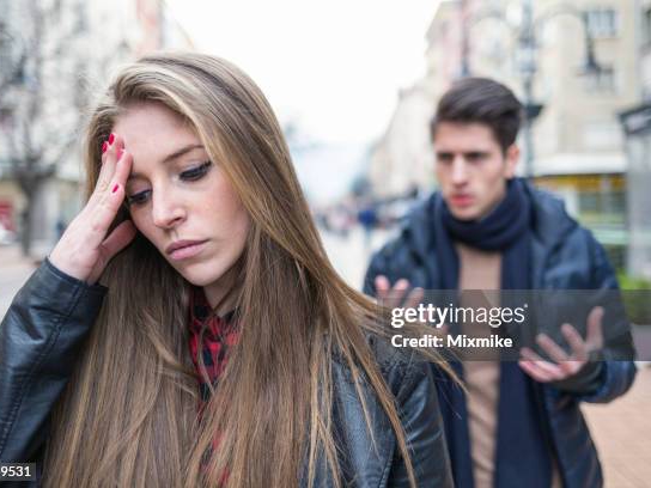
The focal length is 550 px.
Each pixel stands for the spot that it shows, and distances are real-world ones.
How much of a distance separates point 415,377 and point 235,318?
0.30m

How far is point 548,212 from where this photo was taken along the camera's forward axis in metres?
1.16

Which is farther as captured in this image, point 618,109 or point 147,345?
point 618,109

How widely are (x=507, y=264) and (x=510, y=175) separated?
228mm

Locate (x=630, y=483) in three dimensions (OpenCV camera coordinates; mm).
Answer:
(713, 562, 1300)

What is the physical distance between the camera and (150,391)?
84 centimetres

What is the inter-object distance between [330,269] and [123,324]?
0.36 meters

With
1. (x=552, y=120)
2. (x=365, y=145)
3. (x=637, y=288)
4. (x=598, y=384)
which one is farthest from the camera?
(x=552, y=120)

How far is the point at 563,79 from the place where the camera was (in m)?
2.34

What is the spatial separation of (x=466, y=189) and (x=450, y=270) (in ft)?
0.59

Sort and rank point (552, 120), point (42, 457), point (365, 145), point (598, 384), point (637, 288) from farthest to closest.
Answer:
point (552, 120) > point (365, 145) > point (637, 288) > point (598, 384) > point (42, 457)

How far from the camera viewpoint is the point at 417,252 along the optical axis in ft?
4.03

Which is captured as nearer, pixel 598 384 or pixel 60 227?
pixel 598 384

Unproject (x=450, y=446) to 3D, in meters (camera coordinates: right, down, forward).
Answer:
(0.24, 0.39, 1.07)

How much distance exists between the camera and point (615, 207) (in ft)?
6.88

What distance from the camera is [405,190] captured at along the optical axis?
632cm

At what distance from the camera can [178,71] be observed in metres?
0.78

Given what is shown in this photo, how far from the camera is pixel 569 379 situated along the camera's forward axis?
1.00 metres

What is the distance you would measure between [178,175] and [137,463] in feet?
1.38

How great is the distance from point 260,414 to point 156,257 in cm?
35

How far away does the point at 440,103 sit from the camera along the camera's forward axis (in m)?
1.24

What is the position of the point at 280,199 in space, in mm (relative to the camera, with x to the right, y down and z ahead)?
(-68, -68, 825)

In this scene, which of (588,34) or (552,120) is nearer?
(588,34)
